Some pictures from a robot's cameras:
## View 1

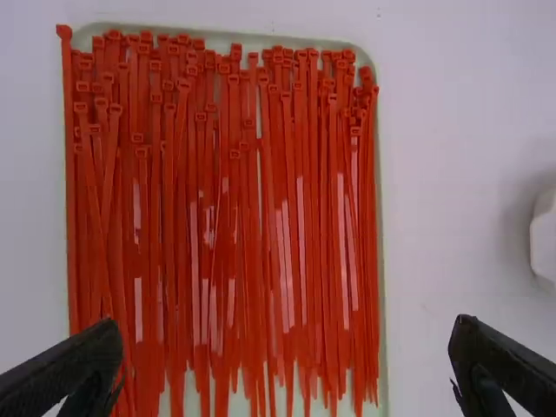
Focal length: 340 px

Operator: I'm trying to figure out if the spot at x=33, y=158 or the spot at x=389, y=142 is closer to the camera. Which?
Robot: spot at x=33, y=158
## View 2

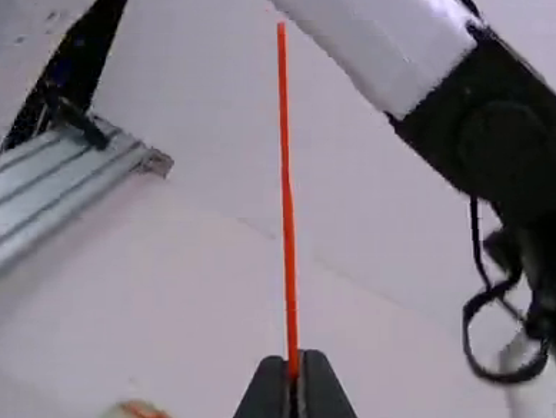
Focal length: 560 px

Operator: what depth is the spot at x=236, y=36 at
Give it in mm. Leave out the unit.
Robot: 786
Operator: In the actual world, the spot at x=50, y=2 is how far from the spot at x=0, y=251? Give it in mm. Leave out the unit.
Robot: 366
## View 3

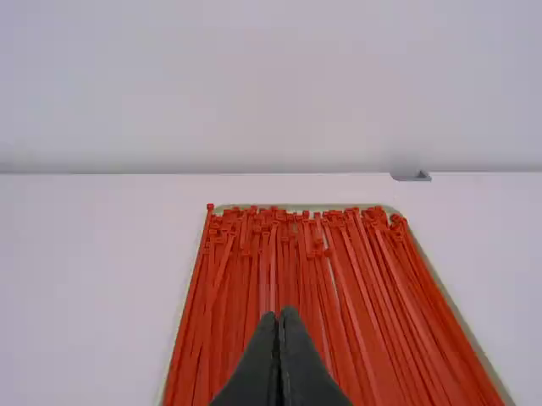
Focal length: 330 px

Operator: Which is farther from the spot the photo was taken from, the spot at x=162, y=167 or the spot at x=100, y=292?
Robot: spot at x=162, y=167
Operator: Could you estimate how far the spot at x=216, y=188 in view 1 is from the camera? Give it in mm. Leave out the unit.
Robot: 284
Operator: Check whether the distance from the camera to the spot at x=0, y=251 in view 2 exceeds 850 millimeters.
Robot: no
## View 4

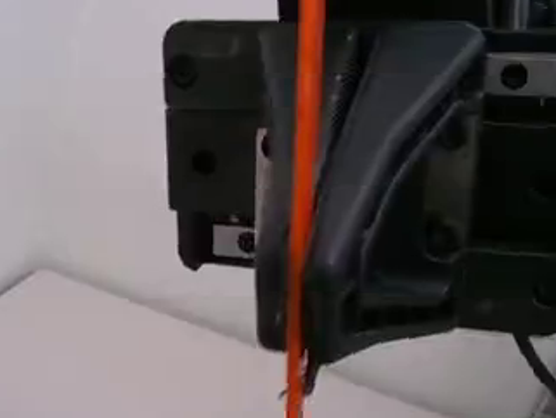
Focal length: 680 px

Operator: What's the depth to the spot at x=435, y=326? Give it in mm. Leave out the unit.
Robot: 138
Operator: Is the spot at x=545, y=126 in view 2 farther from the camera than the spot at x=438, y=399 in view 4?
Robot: no
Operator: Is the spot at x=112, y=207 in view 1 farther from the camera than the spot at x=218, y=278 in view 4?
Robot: no
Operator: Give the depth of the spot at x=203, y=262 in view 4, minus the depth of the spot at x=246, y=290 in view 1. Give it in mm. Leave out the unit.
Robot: -106
